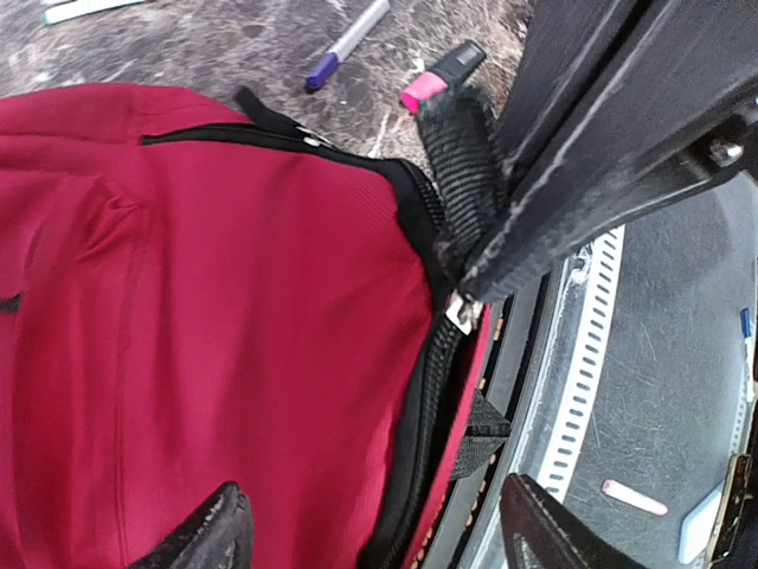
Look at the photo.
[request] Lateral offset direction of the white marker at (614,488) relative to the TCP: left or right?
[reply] It's right for the white marker at (614,488).
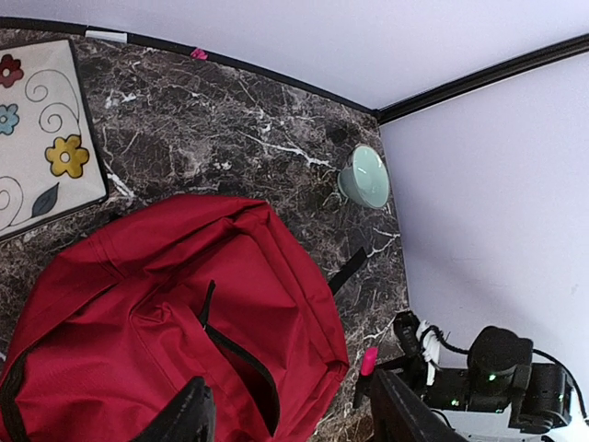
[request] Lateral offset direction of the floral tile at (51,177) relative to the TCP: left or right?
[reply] It's left for the floral tile at (51,177).
